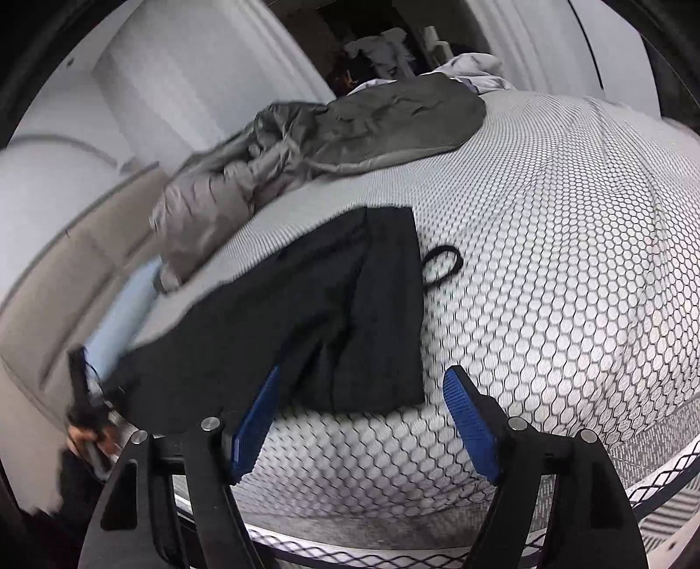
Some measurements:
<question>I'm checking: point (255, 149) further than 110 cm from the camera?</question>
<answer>no</answer>
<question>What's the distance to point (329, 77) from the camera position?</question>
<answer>244.3 cm</answer>
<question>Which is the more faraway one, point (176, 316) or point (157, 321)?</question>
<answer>point (157, 321)</answer>
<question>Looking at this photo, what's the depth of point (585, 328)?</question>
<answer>11.6 cm</answer>
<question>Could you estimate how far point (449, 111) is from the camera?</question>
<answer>52.0 cm</answer>
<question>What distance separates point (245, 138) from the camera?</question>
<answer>82.3 cm</answer>
